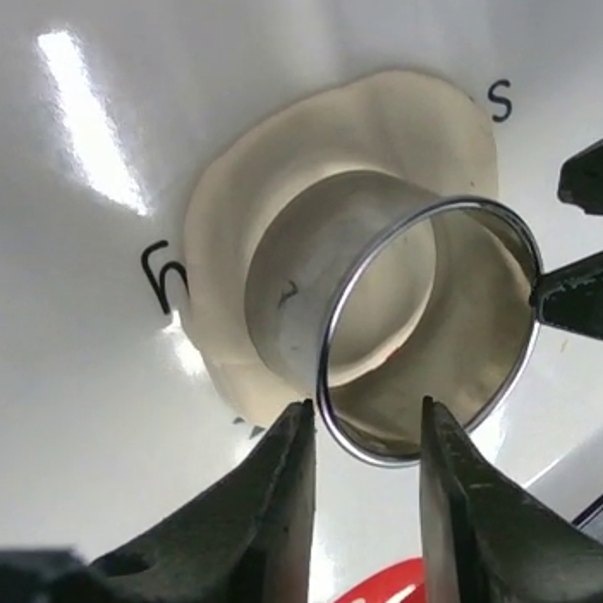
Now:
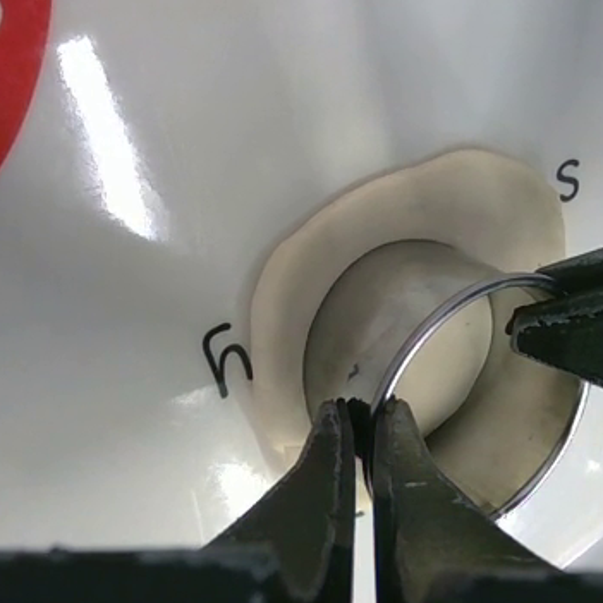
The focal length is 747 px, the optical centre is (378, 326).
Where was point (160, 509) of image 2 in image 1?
[111, 422]
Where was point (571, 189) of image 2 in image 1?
[503, 110]
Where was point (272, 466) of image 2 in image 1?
[215, 381]
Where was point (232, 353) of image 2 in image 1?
[172, 270]
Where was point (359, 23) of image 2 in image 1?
out of view
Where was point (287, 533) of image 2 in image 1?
on the gripper
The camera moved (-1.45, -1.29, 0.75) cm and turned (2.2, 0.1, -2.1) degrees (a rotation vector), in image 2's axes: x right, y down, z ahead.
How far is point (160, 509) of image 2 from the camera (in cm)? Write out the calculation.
In image 1: (111, 422)
Lens distortion: small
Without the rotation = (111, 422) rotated by (-2.2, -0.1, 2.1) degrees = (104, 441)
Shift in y = 441 − 509 = -68 px
Pixels from centre = 441 − 326 = 115 px
Depth = (focal length × move down − pixels from centre × move ahead) / shift = (747 × (-1.29) − 115 × 0.75) / (-68) = (-963.63 − 86.25) / (-68) = -1049.88 / (-68) = 15.4 cm
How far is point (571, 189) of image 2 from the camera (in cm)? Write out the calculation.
In image 1: (503, 110)
Lens distortion: small
Without the rotation = (503, 110) rotated by (-2.2, -0.1, 2.1) degrees = (508, 145)
Shift in x = 508 − 571 = -63 px
Pixels from centre = 508 − 378 = 130 px
Depth = (focal length × move right − pixels from centre × move ahead) / shift = (747 × (-1.45) − 130 × 0.75) / (-63) = (-1083.15 − 97.5) / (-63) = -1180.65 / (-63) = 18.7 cm
